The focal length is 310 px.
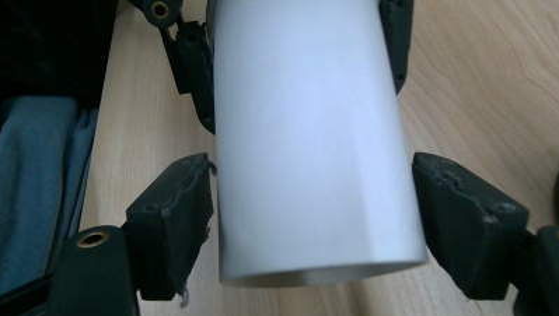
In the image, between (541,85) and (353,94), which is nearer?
(353,94)

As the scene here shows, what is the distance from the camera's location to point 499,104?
7.46 inches

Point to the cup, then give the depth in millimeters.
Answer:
[311, 141], 67 millimeters

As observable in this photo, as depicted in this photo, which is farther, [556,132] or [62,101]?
[62,101]

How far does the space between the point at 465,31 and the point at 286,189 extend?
0.236m

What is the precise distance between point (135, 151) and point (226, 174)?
0.156 m

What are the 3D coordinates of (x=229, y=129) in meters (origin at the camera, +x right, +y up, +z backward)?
(-0.015, 0.008, -0.090)

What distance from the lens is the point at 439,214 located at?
0.078m

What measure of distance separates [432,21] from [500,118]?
0.326 ft

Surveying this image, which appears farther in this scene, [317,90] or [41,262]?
[41,262]

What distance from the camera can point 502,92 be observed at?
0.193 metres

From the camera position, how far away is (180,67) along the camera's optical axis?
0.110m

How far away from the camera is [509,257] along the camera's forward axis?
0.065 m

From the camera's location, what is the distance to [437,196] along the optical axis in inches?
3.07

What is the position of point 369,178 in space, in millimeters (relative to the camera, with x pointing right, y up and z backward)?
(20, -4, -67)

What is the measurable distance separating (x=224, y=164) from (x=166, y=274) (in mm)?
30

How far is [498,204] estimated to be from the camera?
0.211 feet

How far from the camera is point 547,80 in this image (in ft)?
0.633
